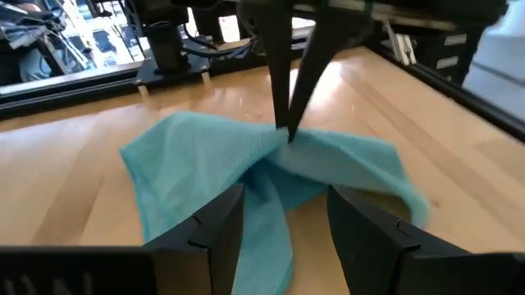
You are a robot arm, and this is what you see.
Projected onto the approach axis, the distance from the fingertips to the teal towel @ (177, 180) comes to 5.0in.
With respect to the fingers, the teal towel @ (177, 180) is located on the left.
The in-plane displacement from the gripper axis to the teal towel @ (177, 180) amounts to 3.6in left and 2.2in down.
